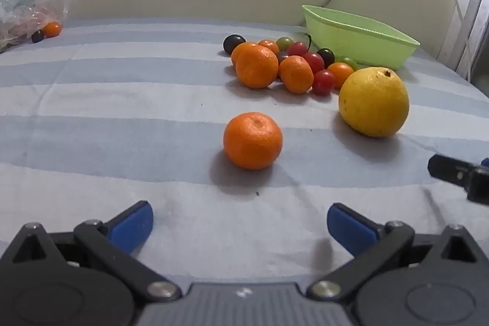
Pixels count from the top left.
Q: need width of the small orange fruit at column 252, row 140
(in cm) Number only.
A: 3.7
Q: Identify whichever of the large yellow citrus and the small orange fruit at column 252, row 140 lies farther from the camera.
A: large yellow citrus
